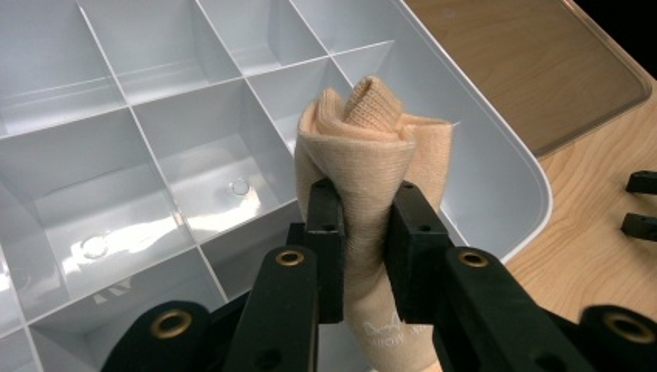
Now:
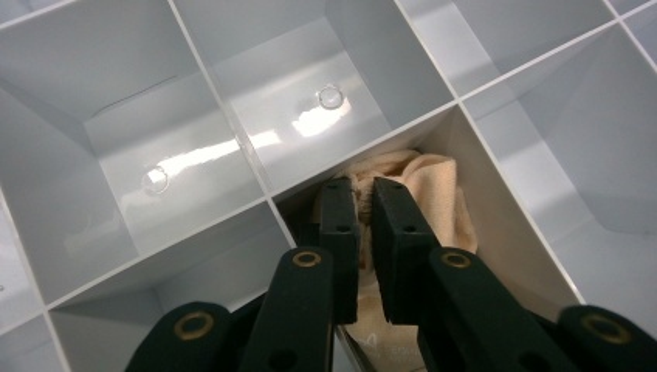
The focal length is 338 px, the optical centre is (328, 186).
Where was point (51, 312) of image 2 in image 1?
[29, 329]
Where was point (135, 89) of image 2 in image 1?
[87, 175]
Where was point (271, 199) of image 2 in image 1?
[201, 248]
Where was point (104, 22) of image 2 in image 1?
[85, 132]
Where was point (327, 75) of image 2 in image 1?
[239, 171]
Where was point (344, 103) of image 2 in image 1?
[250, 191]
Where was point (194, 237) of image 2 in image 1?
[145, 273]
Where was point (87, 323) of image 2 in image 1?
[47, 344]
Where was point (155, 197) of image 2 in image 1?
[94, 259]
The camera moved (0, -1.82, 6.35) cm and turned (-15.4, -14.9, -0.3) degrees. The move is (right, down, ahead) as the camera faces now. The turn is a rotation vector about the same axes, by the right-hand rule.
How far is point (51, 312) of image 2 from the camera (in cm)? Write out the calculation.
Same point in image 1: (29, 329)
Lens distortion: small
Without the rotation = (29, 329) rotated by (15.4, 14.9, 0.3) degrees = (171, 216)
Parallax in x = 171 - 51 = 120 px
Pixels from centre = 171 - 328 = -157 px
Depth = (focal length · move right - pixels from centre · move ahead) / parallax = (338 · 0 - (-157) · 6.35) / 120 = (0 - (-996.95)) / 120 = 996.95 / 120 = 8.3 cm
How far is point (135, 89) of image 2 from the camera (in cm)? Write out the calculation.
Same point in image 1: (87, 175)
Lens distortion: small
Without the rotation = (87, 175) rotated by (15.4, 14.9, 0.3) degrees = (195, 87)
Parallax in x = 195 - 135 = 60 px
Pixels from centre = 195 - 328 = -133 px
Depth = (focal length · move right - pixels from centre · move ahead) / parallax = (338 · 0 - (-133) · 6.35) / 60 = (0 - (-844.55)) / 60 = 844.55 / 60 = 14.1 cm
